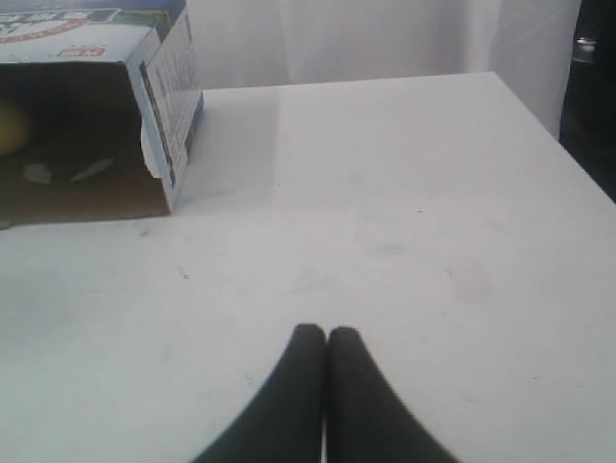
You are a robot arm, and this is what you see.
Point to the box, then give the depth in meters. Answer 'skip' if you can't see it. <162, 76>, 0.473 m
